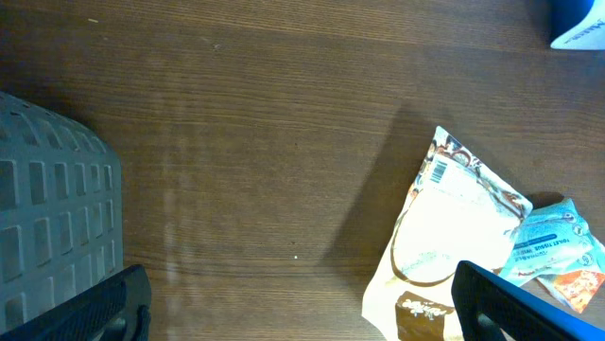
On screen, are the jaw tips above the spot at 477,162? no
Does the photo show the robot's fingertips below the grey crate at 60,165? yes
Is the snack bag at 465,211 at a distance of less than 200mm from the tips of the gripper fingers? no
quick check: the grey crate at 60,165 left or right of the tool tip left
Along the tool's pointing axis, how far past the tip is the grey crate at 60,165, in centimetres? 12.2
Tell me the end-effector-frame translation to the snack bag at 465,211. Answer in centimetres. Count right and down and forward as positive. [16.7, 10.4, 19.5]
